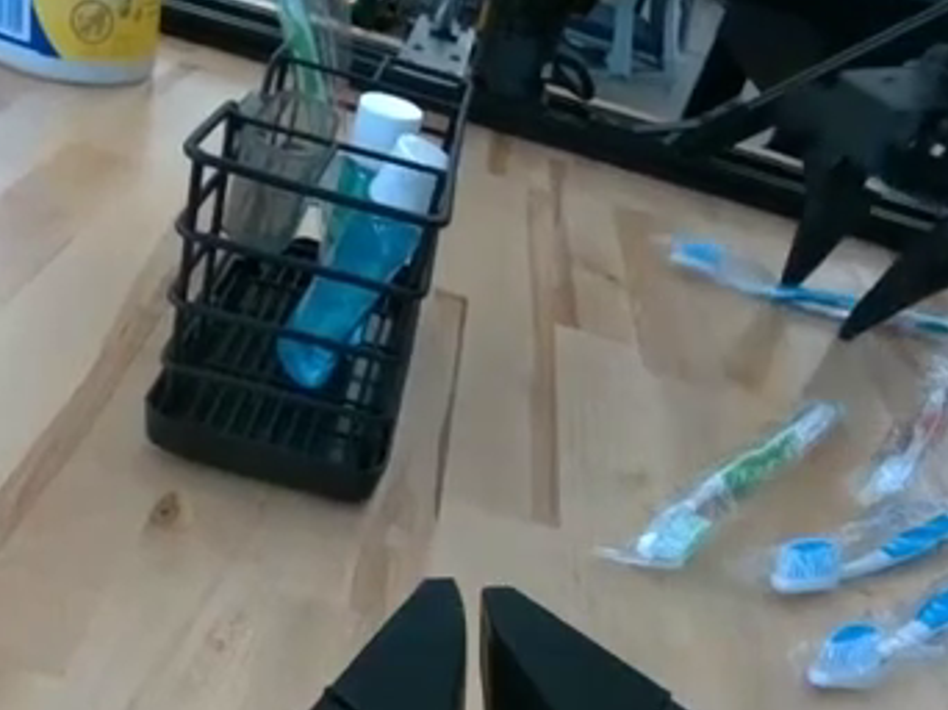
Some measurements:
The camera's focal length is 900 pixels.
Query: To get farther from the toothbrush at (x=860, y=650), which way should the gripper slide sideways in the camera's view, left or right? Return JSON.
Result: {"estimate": "left"}
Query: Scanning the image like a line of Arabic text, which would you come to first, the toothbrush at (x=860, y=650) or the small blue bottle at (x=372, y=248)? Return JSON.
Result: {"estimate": "the toothbrush"}
